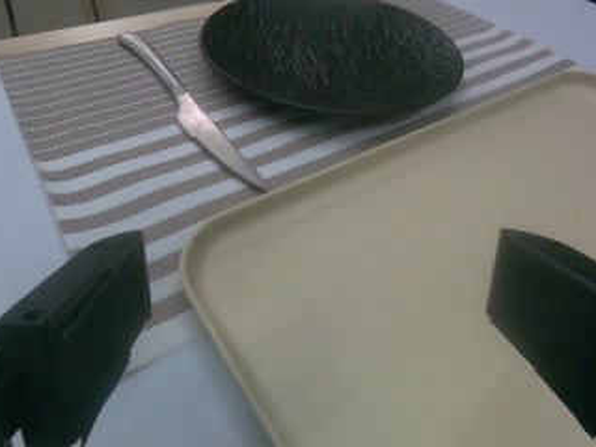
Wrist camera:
| measured depth of the surface at (x=287, y=293) | 0.19 metres |
| nearer item, the surface at (x=304, y=323) vs the surface at (x=554, y=174) | the surface at (x=304, y=323) |
| true distance the surface at (x=460, y=226) to the knife at pixel (x=196, y=120) | 0.18 metres |
| camera-to-surface at (x=192, y=345) distance | 0.17 metres |
| depth to the knife at pixel (x=196, y=120) | 0.27 metres |
| far object the surface at (x=289, y=429) vs the surface at (x=215, y=54) | the surface at (x=215, y=54) |
